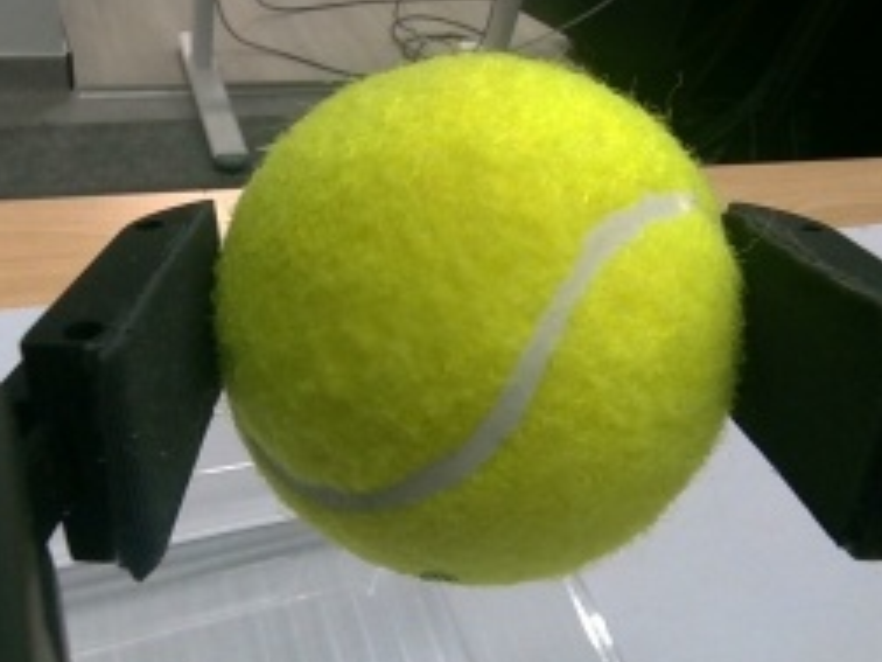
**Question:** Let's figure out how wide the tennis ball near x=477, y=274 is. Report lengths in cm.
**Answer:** about 6.6 cm

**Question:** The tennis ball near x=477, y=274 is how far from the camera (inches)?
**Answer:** about 3.2 in

